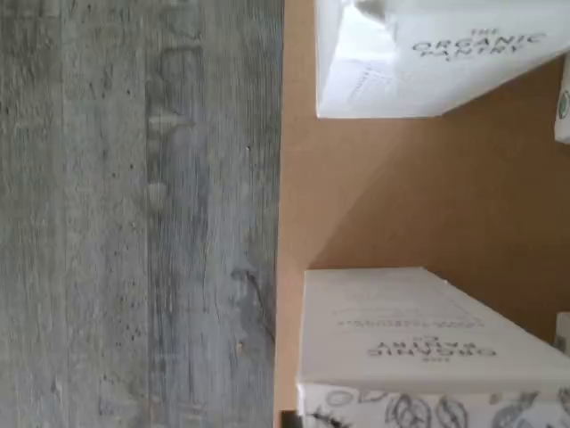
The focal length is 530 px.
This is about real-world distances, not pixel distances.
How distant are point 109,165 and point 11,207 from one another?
7.2cm

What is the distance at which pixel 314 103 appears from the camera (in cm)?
29.0

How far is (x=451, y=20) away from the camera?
0.113 meters

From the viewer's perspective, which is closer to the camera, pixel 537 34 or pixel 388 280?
pixel 537 34

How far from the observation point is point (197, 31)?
0.356 meters

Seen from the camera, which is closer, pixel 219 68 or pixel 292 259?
pixel 292 259

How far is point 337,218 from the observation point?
294mm

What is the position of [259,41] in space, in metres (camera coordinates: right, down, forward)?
(-0.022, -0.121, 0.357)

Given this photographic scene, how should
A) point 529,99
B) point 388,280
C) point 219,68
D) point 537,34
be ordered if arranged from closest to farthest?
point 537,34, point 388,280, point 529,99, point 219,68

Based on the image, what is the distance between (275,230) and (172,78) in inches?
4.82

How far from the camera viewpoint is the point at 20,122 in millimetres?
360

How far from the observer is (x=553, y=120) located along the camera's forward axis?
285mm

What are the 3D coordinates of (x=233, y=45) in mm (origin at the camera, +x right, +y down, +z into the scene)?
(-39, -118, 357)

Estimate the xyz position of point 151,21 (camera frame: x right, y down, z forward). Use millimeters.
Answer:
(-93, -133, 355)

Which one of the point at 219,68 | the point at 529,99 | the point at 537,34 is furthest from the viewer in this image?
the point at 219,68

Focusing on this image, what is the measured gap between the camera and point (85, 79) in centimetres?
35.8

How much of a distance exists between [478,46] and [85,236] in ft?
1.001

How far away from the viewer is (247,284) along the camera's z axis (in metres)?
0.370

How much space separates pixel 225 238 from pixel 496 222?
0.174m

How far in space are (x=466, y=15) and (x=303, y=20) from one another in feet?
0.621

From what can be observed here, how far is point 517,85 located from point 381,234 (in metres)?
0.105

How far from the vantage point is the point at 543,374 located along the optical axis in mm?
119

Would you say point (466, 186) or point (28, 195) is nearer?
point (466, 186)
